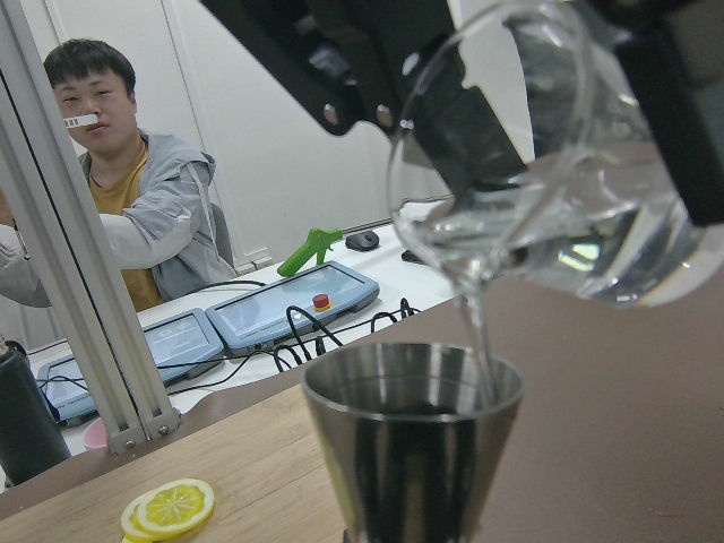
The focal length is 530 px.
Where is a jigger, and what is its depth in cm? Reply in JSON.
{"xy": [408, 434], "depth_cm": 9.4}
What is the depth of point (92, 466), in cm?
50.8
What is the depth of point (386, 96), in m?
0.128
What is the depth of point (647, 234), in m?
0.117
